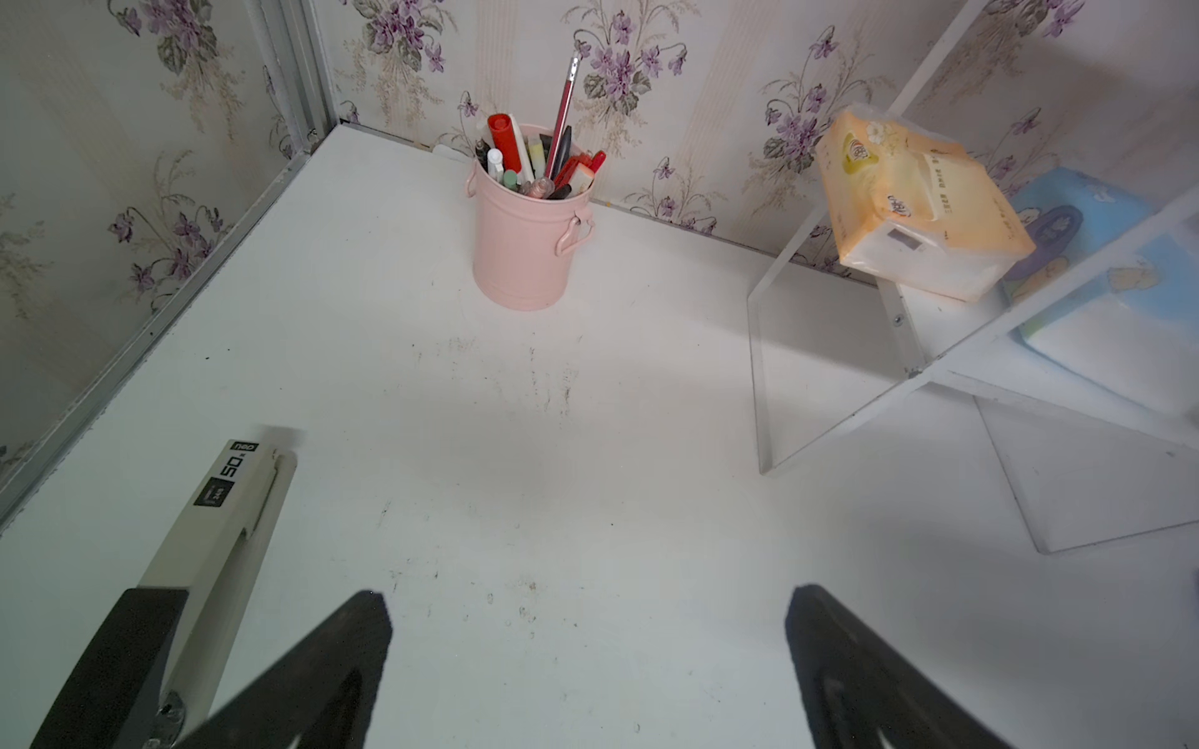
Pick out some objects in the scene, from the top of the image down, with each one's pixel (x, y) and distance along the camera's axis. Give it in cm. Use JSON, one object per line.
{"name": "orange tissue pack", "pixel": [908, 205], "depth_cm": 25.0}
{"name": "pink bucket", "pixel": [526, 246], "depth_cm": 33.6}
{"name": "white shelf rack", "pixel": [972, 349], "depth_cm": 21.5}
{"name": "stapler", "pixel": [150, 674], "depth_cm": 18.1}

